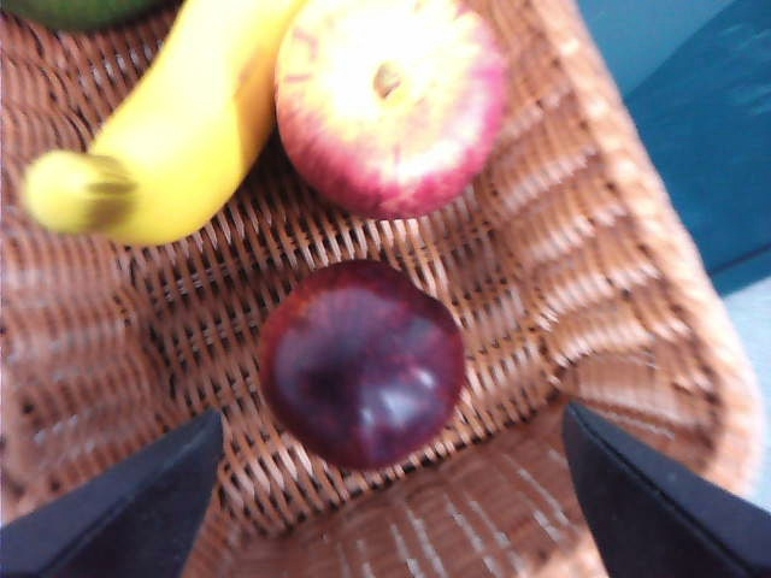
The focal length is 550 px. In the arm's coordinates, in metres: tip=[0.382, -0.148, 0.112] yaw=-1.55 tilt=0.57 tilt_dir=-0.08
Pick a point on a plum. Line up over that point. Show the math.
Plum: at (360, 363)
Going straight down, the gripper lands at: (394, 419)
Error right in the picture ~ -0.009 m
Error up in the picture ~ 0.014 m
Picture right, in the arm's axes = (cos(yaw), sin(yaw)) = (cos(-1.55), sin(-1.55)) = (0.021, -1.000)
Picture up, in the arm's axes = (-sin(yaw), cos(yaw)) = (1.000, 0.021)
Move = error right * picture right + error up * picture up = -0.009 * (0.021, -1.000) + 0.014 * (1.000, 0.021) = (0.014, 0.009) m
Target = tip + move = (0.382, -0.148) + (0.014, 0.009) = (0.396, -0.139) m
Distance to move = sqrt(0.014**2 + 0.009**2) = 0.017 m
Already lined up (within 0.02 m)? 0.017 < 0.02, so yes
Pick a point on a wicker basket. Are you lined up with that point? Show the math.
Wicker basket: at (627, 276)
Going straight down, the gripper lands at: (394, 419)
Error right in the picture ~ 0.073 m
Error up in the picture ~ 0.042 m
Picture right, in the arm's axes = (cos(yaw), sin(yaw)) = (cos(-1.55), sin(-1.55)) = (0.021, -1.000)
Picture up, in the arm's axes = (-sin(yaw), cos(yaw)) = (1.000, 0.021)
Move = error right * picture right + error up * picture up = 0.073 * (0.021, -1.000) + 0.042 * (1.000, 0.021) = (0.044, -0.072) m
Target = tip + move = (0.382, -0.148) + (0.044, -0.072) = (0.426, -0.220) m
Distance to move = sqrt(0.044**2 + (-0.072)**2) = 0.084 m
Lined up (within 0.02 m)? 0.084 >= 0.02, so no
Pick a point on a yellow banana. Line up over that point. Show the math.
Yellow banana: at (169, 134)
Going straight down, the gripper lands at: (394, 419)
Error right in the picture ~ -0.059 m
Error up in the picture ~ 0.073 m
Picture right, in the arm's axes = (cos(yaw), sin(yaw)) = (cos(-1.55), sin(-1.55)) = (0.021, -1.000)
Picture up, in the arm's axes = (-sin(yaw), cos(yaw)) = (1.000, 0.021)
Move = error right * picture right + error up * picture up = -0.059 * (0.021, -1.000) + 0.073 * (1.000, 0.021) = (0.072, 0.061) m
Target = tip + move = (0.382, -0.148) + (0.072, 0.061) = (0.454, -0.087) m
Distance to move = sqrt(0.072**2 + 0.061**2) = 0.094 m
Already lined up (within 0.02 m)? 0.094 >= 0.02, so no
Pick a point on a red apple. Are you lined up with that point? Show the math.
Red apple: at (388, 101)
Going straight down, the gripper lands at: (394, 419)
Error right in the picture ~ -0.001 m
Error up in the picture ~ 0.084 m
Picture right, in the arm's axes = (cos(yaw), sin(yaw)) = (cos(-1.55), sin(-1.55)) = (0.021, -1.000)
Picture up, in the arm's axes = (-sin(yaw), cos(yaw)) = (1.000, 0.021)
Move = error right * picture right + error up * picture up = -0.001 * (0.021, -1.000) + 0.084 * (1.000, 0.021) = (0.084, 0.003) m
Target = tip + move = (0.382, -0.148) + (0.084, 0.003) = (0.466, -0.145) m
Distance to move = sqrt(0.084**2 + 0.003**2) = 0.084 m
Lined up (within 0.02 m)? 0.084 >= 0.02, so no
